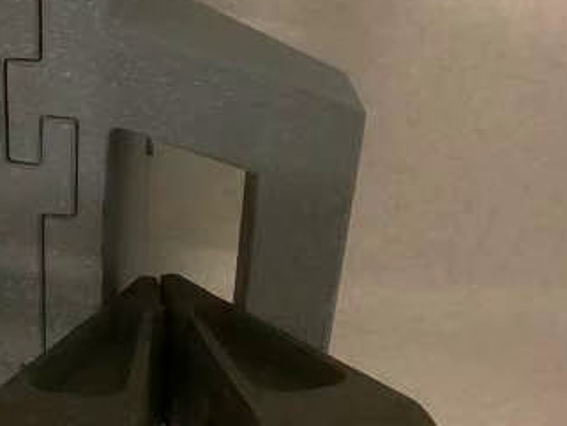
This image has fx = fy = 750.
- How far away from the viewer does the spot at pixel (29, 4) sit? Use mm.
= 97
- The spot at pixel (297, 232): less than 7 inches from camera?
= yep
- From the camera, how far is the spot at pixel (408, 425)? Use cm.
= 8.6
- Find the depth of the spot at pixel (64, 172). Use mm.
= 108
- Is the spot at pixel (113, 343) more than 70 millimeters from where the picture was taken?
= yep
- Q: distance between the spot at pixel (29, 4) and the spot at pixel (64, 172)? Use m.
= 0.025
